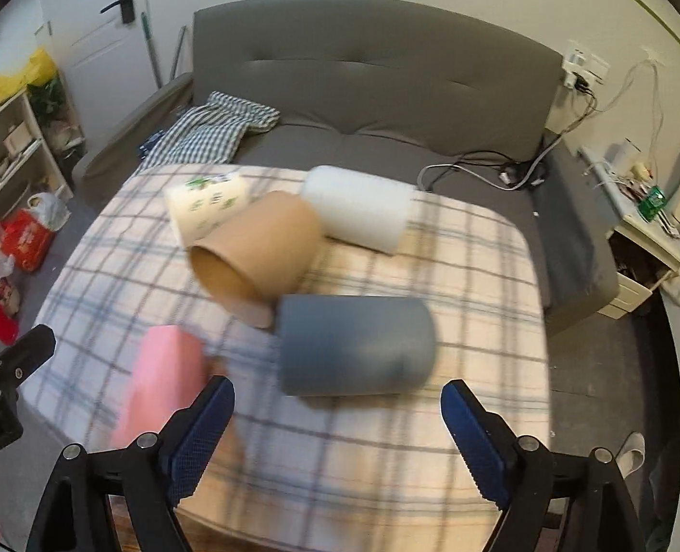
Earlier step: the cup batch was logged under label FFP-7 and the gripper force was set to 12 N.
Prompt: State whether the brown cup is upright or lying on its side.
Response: Lying on its side.

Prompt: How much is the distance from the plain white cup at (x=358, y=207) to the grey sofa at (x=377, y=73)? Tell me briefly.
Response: Looks like 67.9cm.

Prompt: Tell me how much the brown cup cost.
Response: Can't tell from the photo.

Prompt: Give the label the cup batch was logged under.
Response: FFP-7

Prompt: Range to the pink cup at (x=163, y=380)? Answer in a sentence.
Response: It's about 16.1cm away.

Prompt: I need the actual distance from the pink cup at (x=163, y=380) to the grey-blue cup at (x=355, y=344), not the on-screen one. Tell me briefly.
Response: Around 13.0cm, point to point.

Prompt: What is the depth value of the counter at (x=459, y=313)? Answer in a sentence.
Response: Its depth is about 26.1cm.

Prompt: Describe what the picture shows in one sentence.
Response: A gripper is held over a table with a plaid cloth and several cups of different colours on it, with a grey sofa behind.

